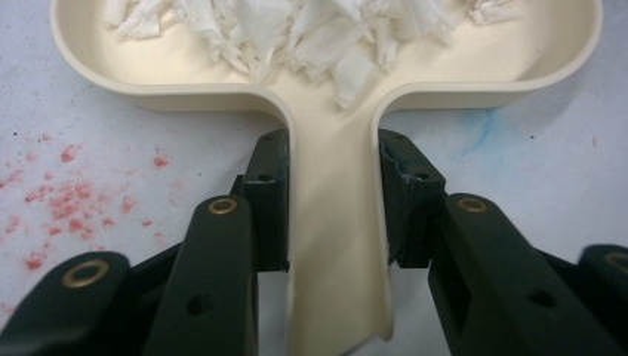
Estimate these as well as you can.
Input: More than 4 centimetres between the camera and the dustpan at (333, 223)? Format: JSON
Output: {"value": true}
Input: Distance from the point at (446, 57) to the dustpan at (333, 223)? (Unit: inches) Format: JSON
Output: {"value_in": 2.6}
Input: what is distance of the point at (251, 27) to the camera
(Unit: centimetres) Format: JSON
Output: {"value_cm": 10.1}
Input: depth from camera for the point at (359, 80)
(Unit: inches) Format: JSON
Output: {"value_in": 4.1}
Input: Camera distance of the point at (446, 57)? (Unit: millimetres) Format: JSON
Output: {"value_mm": 106}
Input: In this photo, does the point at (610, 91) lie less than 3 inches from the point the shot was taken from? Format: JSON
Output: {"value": false}
